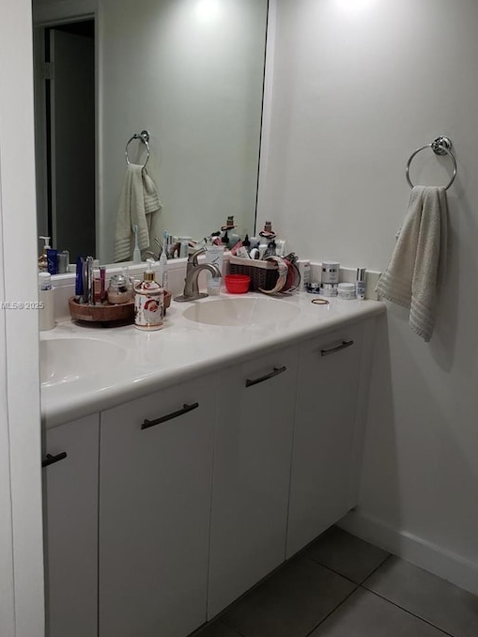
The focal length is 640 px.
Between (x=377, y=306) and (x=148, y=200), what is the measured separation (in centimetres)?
86

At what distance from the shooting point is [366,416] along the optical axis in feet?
7.68

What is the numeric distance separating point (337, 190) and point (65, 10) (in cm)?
107

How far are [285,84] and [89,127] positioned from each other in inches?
31.9

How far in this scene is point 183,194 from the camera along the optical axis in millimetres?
2264

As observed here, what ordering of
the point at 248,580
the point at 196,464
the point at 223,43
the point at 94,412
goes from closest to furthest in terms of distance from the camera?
the point at 94,412 < the point at 196,464 < the point at 248,580 < the point at 223,43

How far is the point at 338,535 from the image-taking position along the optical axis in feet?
8.03

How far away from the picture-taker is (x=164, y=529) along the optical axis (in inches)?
61.4

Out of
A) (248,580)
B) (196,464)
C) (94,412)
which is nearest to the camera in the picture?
(94,412)

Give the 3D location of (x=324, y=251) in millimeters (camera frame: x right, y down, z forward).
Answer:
(317, -250, 2366)

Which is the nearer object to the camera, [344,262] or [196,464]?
[196,464]

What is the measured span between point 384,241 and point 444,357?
439mm

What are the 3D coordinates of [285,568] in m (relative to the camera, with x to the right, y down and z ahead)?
(0.16, 0.86, 2.22)

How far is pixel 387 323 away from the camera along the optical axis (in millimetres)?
2233

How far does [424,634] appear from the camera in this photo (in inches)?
76.8

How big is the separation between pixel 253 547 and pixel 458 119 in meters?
1.44

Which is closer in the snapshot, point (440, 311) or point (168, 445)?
point (168, 445)

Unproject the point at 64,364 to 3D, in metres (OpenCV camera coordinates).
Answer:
(-0.46, 0.12, 1.66)

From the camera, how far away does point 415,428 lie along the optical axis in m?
2.24

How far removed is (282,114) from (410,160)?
1.83ft

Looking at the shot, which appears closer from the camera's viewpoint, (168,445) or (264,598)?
(168,445)

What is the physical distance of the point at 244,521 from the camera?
1834 mm

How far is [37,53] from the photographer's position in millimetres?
1713
